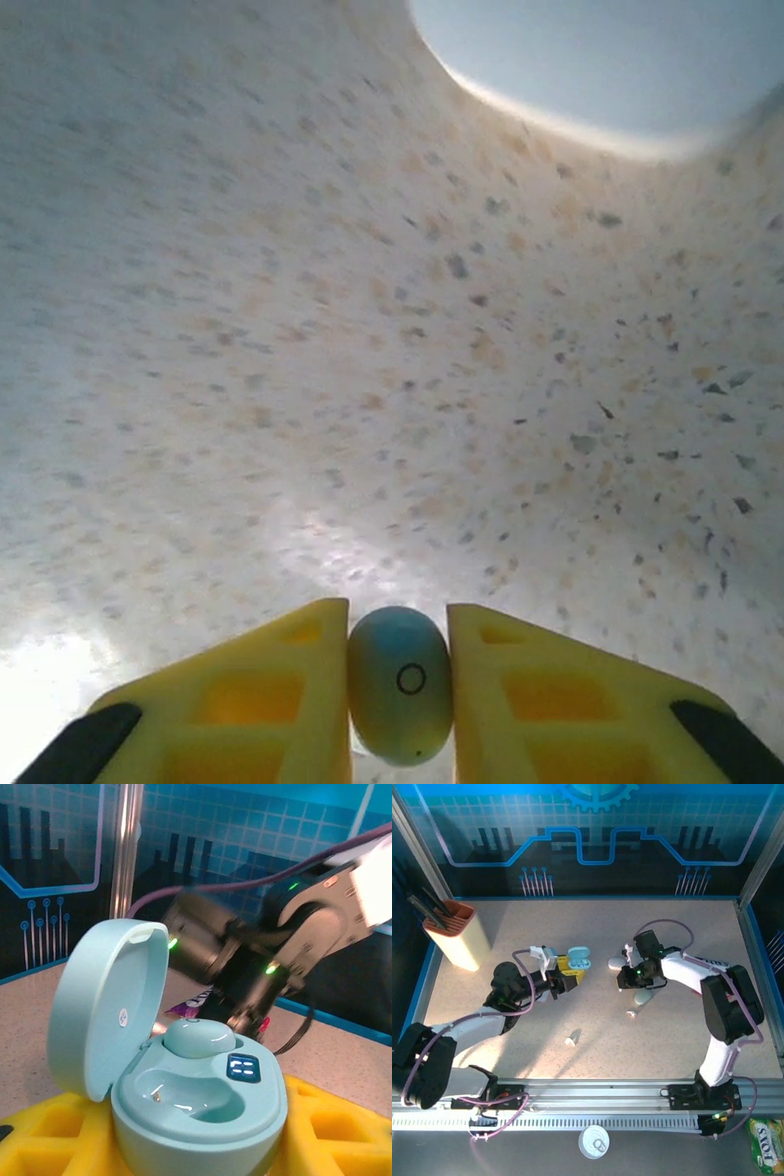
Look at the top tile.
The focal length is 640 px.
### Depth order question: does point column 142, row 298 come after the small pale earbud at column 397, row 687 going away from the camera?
yes

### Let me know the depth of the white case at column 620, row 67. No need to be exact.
83 mm

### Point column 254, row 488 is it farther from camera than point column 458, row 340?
yes

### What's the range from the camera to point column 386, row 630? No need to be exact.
87 mm

